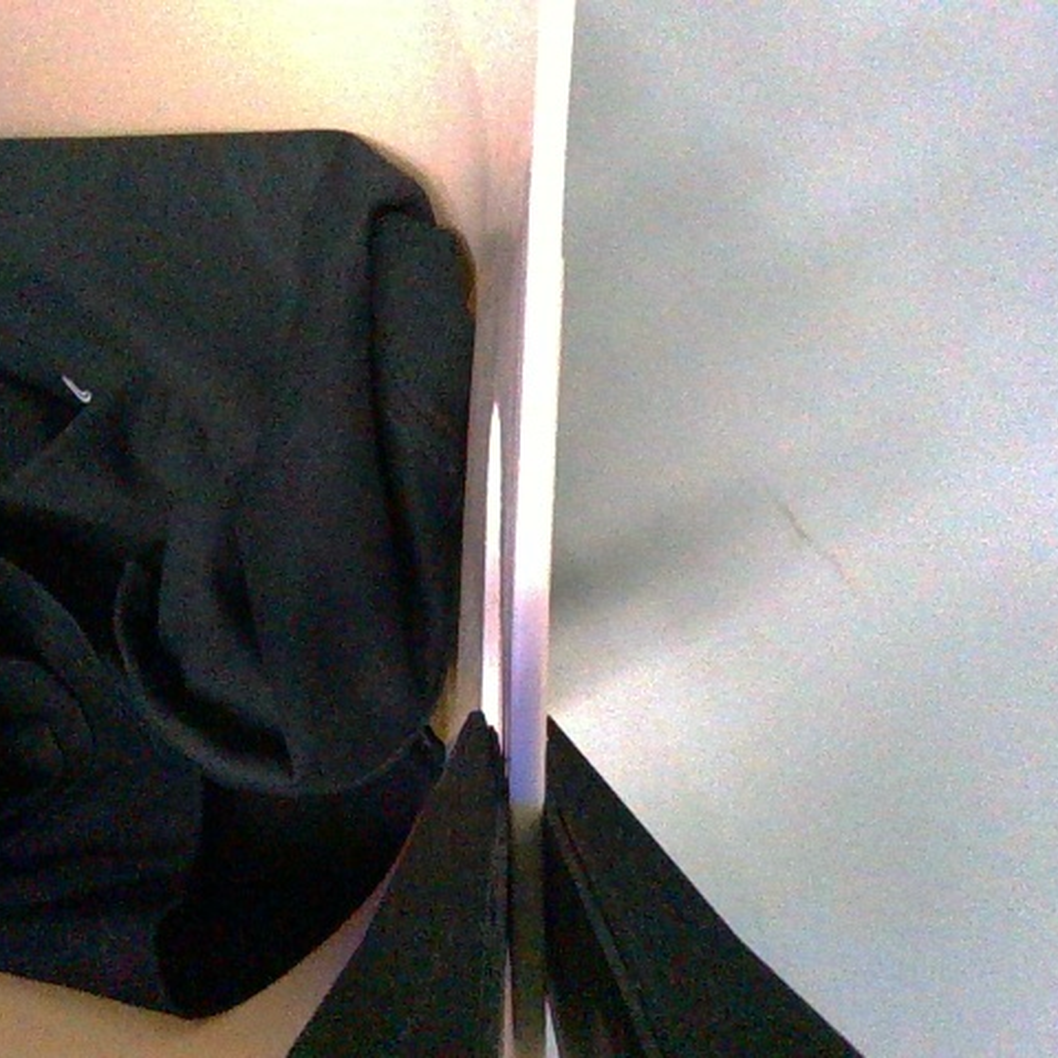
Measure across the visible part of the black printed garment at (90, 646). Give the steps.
Physical size ≈ 23.5 cm
Opposite edges: (90, 139), (90, 988)
Size in the image = 988 - 139 = 849 px
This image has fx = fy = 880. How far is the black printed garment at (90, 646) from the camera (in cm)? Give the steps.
Depth = focal length * physical size / size in the image = 880 * 23.5 / 849 = 24.4 cm
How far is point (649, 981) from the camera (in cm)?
6.3
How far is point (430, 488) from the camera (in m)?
0.203
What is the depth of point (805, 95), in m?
0.352
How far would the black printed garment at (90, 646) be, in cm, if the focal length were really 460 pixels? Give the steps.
Depth = focal length * physical size / size in the image = 460 * 23.5 / 849 = 12.7 cm
